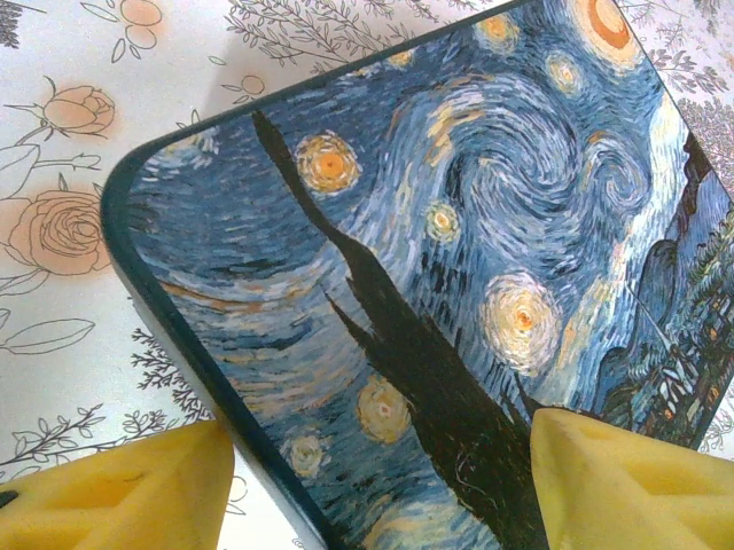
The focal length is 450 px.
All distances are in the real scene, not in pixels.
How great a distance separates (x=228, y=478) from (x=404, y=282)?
0.178 ft

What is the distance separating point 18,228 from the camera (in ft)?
0.41

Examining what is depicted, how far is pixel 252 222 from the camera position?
0.08 metres

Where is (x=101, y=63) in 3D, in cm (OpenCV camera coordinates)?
(-8.8, -7.0, 14.5)

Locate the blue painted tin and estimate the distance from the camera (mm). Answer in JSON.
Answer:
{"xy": [436, 264], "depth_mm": 96}

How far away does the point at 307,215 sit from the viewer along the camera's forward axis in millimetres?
84

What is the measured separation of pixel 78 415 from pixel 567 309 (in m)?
0.13

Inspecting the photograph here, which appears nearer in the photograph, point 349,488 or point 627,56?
point 349,488

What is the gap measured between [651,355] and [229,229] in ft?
0.38

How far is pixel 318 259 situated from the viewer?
0.08 meters

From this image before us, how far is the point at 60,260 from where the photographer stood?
12.7 cm

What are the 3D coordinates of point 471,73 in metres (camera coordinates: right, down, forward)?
(0.025, -0.050, 0.110)

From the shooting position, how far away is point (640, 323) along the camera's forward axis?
0.12m

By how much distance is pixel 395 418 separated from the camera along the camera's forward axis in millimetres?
86

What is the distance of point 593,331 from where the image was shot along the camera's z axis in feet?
0.37

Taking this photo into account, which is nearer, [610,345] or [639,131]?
[610,345]
